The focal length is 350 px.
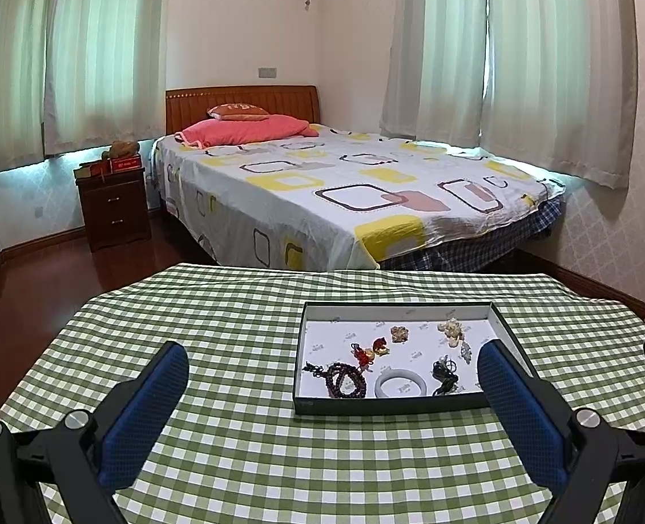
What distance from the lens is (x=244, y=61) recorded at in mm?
2494

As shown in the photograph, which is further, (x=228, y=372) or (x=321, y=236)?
(x=321, y=236)

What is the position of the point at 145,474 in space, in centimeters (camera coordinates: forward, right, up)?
(30.8, -20.1, -24.2)

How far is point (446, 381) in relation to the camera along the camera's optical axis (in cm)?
43.9

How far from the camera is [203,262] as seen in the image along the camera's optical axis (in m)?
1.879

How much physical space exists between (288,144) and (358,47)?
1179 mm

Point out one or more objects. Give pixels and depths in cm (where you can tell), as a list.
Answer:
- bed (352, 192): 106.0 cm
- green checked tablecloth (278, 495): 30.7 cm
- dark bead bracelet (345, 381)
- dark nightstand (113, 204): 193.1 cm
- shallow dark-rimmed tray (395, 406): 39.8 cm

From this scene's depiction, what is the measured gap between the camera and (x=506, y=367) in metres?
0.094

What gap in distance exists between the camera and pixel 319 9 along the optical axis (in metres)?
2.604

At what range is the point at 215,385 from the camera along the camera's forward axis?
45.0 cm

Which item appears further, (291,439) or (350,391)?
(350,391)

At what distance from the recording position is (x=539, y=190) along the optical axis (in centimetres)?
143.0

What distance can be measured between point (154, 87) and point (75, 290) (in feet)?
4.746

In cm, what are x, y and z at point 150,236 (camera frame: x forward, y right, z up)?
(217.8, -116.2, 16.2)

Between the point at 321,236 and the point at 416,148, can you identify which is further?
the point at 416,148

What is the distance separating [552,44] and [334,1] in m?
1.988

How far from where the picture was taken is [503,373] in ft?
0.309

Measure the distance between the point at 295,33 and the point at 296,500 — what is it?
325.8 centimetres
